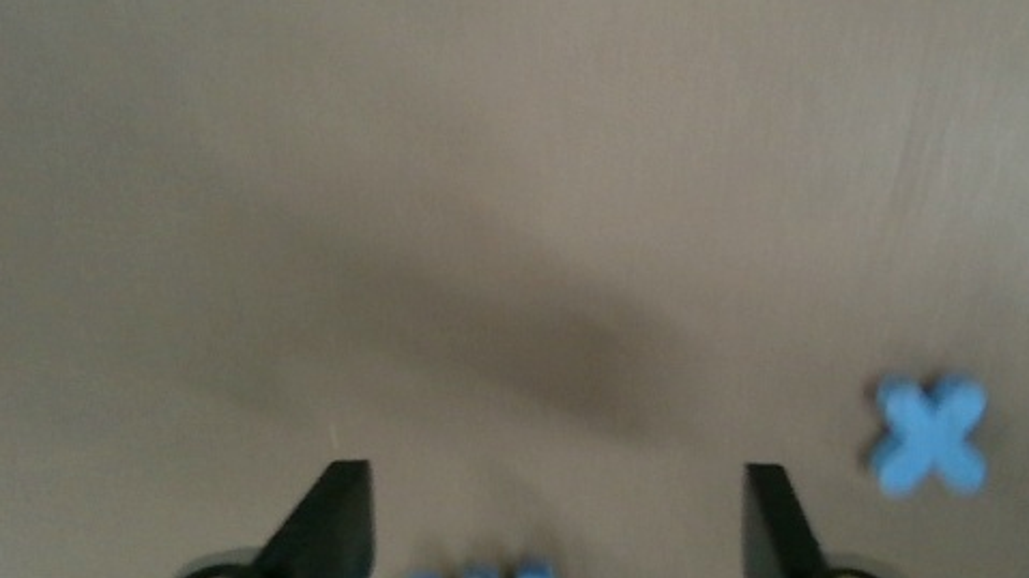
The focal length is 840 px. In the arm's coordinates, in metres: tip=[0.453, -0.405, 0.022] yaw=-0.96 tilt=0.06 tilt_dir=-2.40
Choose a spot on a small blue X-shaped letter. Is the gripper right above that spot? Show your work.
Small blue X-shaped letter: at (933, 422)
Spot straight below the gripper: (563, 460)
Gap right in the picture ≈ 0.083 m
Gap up in the picture ≈ 0.010 m
Picture right, in the arm's axes = (cos(yaw), sin(yaw)) = (cos(-0.96), sin(-0.96)) = (0.574, -0.819)
Picture up, in the arm's axes = (-sin(yaw), cos(yaw)) = (0.819, 0.574)
Move = gap right · picture right + gap up · picture up = 0.083 · (0.574, -0.819) + 0.010 · (0.819, 0.574) = (0.056, -0.062) m
Target = tip + move = (0.453, -0.405) + (0.056, -0.062) = (0.509, -0.467) m
Distance to move = √(0.056² + (-0.062)²) = 0.084 m
Lined up (within 0.02 m)? 0.084 ≥ 0.02, so no
